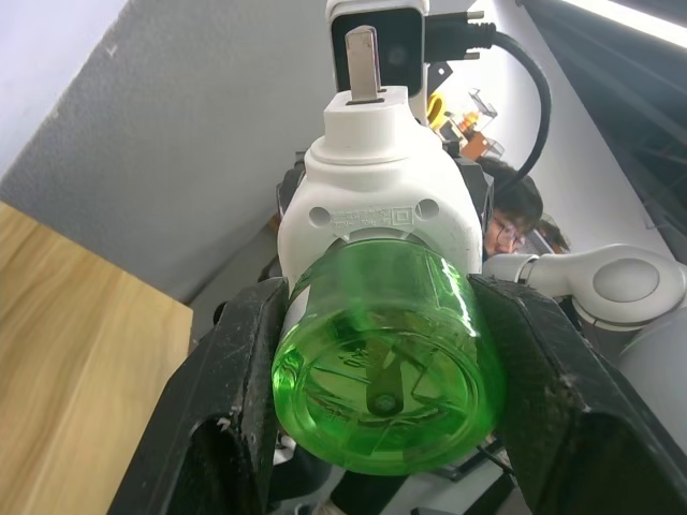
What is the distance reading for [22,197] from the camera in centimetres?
61.6

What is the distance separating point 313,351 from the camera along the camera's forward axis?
75 mm

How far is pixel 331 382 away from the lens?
0.257 feet

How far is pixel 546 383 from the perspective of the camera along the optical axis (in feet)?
0.205

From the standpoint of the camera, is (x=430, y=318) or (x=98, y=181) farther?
(x=98, y=181)

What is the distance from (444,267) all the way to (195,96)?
0.642m

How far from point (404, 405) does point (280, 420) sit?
23mm

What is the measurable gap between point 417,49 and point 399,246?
14.1cm

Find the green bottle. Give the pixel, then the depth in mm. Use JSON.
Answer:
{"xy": [386, 366], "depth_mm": 76}

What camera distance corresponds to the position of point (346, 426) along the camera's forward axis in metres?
0.081

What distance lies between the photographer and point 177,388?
6.3 cm

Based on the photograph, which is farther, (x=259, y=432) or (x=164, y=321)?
(x=164, y=321)

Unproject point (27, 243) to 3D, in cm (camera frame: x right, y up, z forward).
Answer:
(-32.6, 1.2, 43.6)

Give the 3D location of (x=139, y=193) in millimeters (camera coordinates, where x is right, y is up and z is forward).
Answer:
(-341, 102, 711)

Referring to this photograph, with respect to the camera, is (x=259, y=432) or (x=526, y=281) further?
(x=526, y=281)

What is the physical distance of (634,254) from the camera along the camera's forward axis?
26.9 centimetres

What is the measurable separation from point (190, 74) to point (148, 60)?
0.191 feet

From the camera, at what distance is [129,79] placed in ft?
1.879
